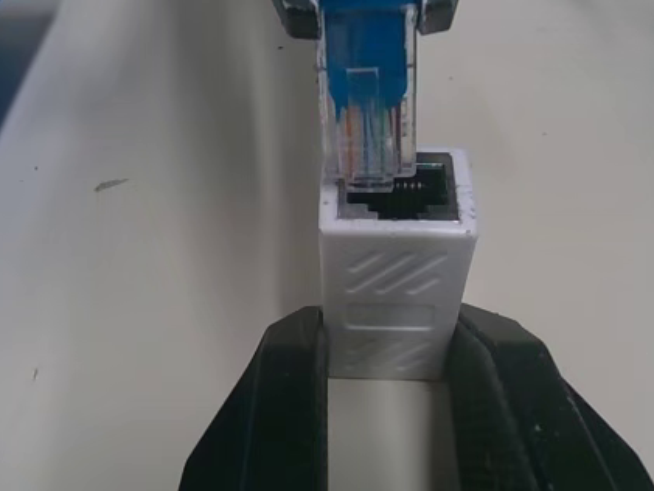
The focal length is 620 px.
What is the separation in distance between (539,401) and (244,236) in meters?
0.071

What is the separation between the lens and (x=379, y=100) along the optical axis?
0.259 ft

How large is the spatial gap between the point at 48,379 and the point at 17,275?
26 millimetres

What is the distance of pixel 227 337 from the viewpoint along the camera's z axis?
0.106m

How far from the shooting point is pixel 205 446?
0.066m

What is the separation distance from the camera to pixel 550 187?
0.438 ft

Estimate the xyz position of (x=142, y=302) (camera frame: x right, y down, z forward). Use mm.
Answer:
(-34, 10, 112)

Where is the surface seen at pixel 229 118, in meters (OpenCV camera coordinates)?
(-0.024, -0.031, 0.150)

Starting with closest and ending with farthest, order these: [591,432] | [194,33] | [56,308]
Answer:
[591,432] → [56,308] → [194,33]

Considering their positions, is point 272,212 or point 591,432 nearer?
point 591,432

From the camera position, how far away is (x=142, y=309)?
111 mm

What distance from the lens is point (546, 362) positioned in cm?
7.4

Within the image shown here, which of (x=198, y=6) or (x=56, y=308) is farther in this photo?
(x=198, y=6)

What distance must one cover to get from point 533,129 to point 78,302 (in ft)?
0.357

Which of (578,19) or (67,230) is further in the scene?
(578,19)

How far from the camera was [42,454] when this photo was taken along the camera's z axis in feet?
0.307

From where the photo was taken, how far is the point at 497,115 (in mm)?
151

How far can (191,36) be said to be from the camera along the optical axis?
0.575ft

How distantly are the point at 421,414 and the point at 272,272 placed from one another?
0.039 metres

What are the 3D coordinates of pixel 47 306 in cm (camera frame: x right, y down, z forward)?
(-5.1, 1.1, 11.2)

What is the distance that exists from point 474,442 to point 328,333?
0.027 metres

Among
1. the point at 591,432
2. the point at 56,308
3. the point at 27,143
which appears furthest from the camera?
the point at 27,143

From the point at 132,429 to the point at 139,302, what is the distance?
25mm
